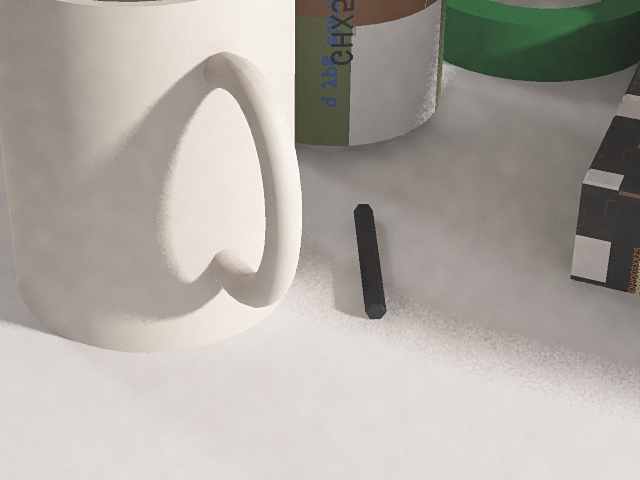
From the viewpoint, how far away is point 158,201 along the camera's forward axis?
1.454ft

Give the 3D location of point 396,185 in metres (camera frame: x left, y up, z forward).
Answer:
(-0.027, 0.019, 0.551)

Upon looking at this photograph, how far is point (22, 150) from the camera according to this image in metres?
0.45

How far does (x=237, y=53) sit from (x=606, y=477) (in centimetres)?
15.2

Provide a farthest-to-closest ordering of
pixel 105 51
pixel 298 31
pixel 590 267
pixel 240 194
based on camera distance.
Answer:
pixel 298 31, pixel 590 267, pixel 240 194, pixel 105 51

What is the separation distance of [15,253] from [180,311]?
0.06m

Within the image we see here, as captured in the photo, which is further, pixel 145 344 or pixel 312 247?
pixel 312 247

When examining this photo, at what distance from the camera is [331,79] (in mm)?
546

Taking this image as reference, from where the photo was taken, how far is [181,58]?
16.54 inches

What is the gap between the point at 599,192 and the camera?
48.4 centimetres

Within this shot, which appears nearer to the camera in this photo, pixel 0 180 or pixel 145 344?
pixel 145 344

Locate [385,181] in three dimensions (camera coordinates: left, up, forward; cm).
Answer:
(-2.3, 2.0, 55.3)

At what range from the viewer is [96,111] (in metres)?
0.43

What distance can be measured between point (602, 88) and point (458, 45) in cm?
5.8

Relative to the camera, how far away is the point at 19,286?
0.49 meters

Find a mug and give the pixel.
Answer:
(150, 166)

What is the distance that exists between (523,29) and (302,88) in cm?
10.3

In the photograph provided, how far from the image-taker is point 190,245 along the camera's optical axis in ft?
1.49
